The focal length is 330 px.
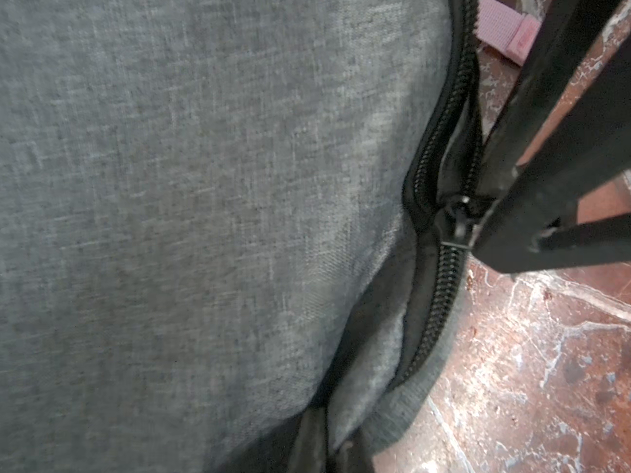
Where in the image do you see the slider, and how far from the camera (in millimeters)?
(456, 221), 87 millimeters

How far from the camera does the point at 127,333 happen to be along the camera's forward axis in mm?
94

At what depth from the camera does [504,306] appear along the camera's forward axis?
15.1cm

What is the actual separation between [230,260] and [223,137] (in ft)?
0.105

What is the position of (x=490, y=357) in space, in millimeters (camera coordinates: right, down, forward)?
(81, 52, 147)

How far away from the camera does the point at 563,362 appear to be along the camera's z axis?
0.472 feet

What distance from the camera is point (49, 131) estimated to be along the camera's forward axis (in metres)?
0.093

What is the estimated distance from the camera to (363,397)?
0.259ft

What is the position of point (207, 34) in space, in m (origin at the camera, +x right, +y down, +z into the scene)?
(-0.030, -0.053, 0.093)

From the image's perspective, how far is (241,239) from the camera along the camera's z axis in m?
0.092

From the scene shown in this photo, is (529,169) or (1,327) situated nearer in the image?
(529,169)

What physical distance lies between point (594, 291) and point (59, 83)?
0.220 metres

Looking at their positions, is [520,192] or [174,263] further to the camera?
[174,263]

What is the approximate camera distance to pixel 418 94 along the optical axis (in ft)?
0.301

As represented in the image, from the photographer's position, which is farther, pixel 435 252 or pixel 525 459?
pixel 525 459

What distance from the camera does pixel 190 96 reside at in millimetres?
94

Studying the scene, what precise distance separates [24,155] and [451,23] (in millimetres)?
122

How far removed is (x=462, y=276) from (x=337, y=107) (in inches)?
2.23
